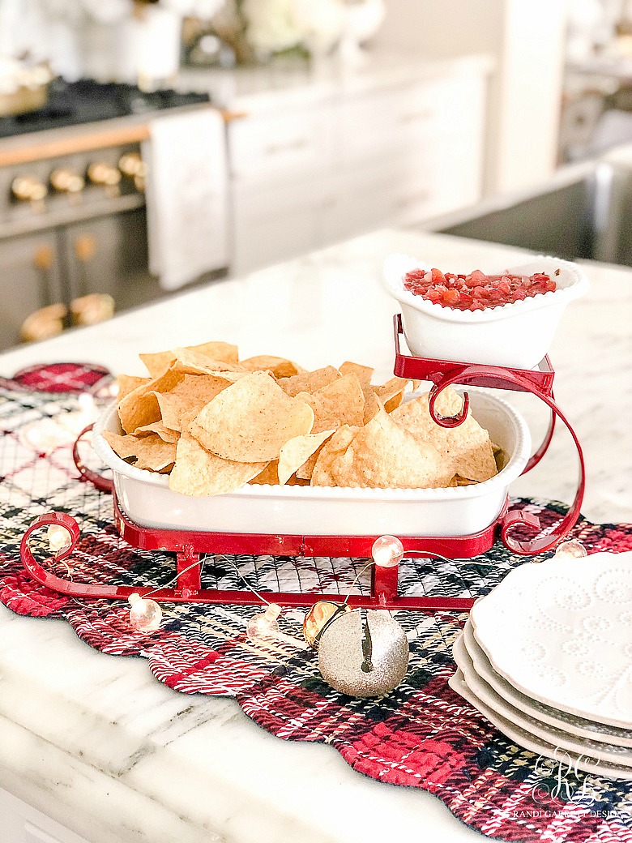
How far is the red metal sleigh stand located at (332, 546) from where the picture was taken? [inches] about 44.3 inches
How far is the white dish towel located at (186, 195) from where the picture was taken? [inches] about 116.9 inches
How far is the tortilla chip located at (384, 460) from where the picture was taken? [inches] about 43.9 inches
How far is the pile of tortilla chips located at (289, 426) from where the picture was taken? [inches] about 44.5 inches
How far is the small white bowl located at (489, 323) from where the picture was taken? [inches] about 43.1 inches
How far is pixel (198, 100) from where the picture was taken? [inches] about 116.8 inches
